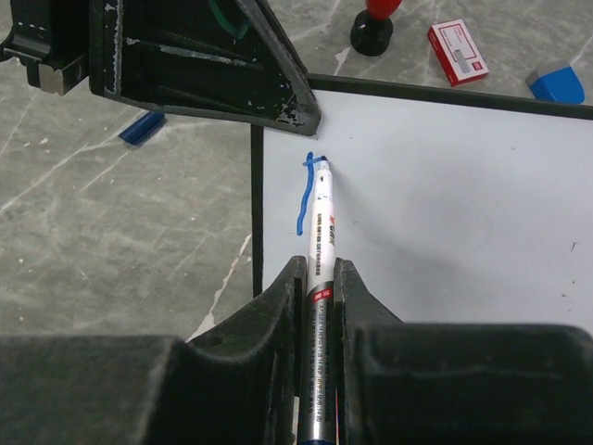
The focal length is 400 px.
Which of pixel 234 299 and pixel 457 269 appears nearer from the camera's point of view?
pixel 457 269

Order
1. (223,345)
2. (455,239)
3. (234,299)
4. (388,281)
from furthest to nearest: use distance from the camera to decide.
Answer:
1. (234,299)
2. (388,281)
3. (455,239)
4. (223,345)

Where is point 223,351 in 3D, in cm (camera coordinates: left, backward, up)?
(1.2, -7.0, -2.2)

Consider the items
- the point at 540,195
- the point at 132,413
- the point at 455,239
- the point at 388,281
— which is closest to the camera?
the point at 132,413

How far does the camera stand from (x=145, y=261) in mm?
340

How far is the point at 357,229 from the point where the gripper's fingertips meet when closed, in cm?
8.7

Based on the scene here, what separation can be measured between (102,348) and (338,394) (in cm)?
8.4

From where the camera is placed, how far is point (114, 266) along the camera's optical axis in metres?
0.339

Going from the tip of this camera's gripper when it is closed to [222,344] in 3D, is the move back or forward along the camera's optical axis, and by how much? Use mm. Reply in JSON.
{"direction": "back", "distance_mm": 72}

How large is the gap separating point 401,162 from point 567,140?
83 mm

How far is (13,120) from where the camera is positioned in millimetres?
367

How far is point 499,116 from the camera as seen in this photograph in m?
0.182

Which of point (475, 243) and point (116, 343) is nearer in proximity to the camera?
point (116, 343)

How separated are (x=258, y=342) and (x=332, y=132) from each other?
0.137 m

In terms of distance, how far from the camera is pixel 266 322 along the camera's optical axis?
91 millimetres

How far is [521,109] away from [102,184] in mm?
322

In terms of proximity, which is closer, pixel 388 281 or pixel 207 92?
pixel 207 92

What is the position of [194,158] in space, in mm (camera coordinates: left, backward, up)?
(89, -366, 57)

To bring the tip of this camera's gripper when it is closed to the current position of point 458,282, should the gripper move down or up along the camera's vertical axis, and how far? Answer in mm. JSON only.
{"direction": "down", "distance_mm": 21}

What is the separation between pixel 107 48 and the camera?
0.141 metres

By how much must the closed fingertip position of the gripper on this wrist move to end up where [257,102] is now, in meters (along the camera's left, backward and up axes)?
(0.027, -0.021, 0.068)

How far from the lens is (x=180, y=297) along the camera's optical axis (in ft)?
1.096

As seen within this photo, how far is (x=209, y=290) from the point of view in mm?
337

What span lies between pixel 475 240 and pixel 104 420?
23.3 centimetres

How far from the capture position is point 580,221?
21.8cm

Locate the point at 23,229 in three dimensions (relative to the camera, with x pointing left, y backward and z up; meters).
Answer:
(0.216, -0.343, -0.005)

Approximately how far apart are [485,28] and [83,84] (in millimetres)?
411
